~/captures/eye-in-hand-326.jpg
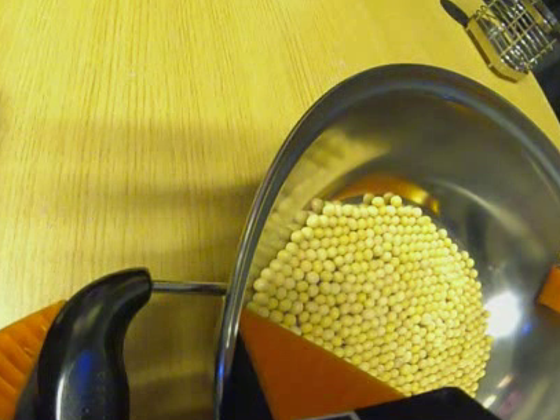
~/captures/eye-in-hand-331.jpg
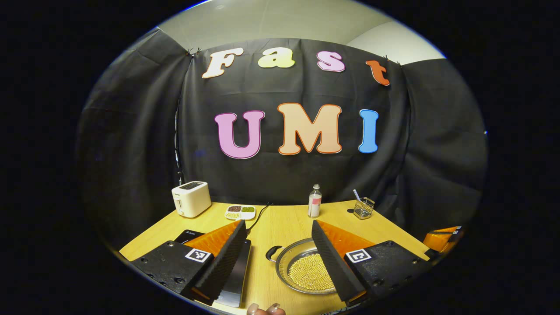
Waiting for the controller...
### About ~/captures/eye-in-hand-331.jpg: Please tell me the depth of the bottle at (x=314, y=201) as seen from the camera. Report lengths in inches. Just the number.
24.1

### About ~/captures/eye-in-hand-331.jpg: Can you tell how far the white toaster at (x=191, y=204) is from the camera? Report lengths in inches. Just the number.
21.3

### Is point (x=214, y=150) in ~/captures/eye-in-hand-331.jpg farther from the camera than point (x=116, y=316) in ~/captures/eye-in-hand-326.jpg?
yes

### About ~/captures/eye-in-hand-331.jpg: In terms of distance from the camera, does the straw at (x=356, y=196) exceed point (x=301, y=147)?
no

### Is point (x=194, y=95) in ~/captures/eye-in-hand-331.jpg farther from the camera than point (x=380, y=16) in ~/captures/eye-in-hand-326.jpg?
yes

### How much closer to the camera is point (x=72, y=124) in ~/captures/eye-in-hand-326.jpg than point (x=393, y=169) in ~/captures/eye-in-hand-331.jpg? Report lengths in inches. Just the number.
19.3

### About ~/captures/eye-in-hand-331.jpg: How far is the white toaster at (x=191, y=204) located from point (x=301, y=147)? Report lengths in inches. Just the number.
25.6

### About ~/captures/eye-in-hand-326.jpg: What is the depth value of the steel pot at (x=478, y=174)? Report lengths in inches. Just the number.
9.4

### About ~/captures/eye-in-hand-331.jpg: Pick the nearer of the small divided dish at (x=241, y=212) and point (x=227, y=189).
small divided dish at (x=241, y=212)

